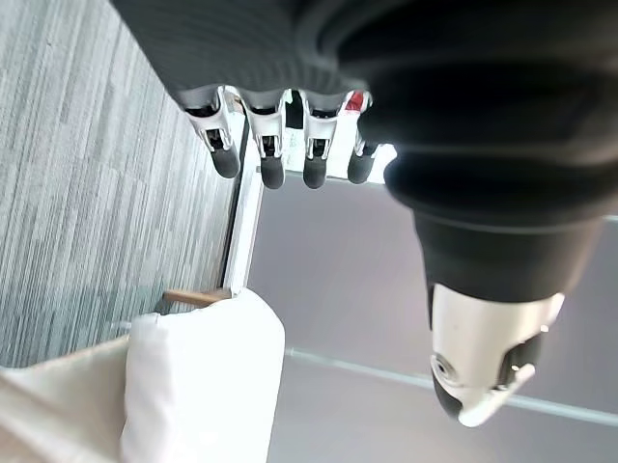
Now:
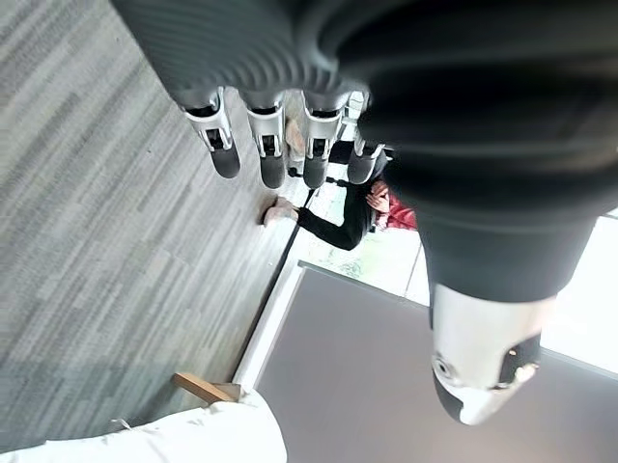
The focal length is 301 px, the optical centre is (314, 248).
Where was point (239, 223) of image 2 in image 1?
[182, 127]
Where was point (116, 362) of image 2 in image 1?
[102, 288]
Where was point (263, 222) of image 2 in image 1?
hidden
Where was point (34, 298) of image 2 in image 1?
out of view
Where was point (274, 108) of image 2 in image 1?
on the gripper
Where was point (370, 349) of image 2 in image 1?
[342, 237]
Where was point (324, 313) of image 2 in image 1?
[294, 213]
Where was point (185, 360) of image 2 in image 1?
[170, 278]
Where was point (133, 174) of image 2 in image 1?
[40, 75]
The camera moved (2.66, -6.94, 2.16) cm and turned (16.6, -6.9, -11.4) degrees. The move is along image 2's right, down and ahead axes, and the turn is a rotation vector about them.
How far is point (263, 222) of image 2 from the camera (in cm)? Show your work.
In image 1: hidden, so can't triangulate
Estimated depth ≈ 142.2 cm
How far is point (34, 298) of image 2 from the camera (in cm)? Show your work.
In image 1: out of view, so can't triangulate
Estimated depth ≈ 64.2 cm
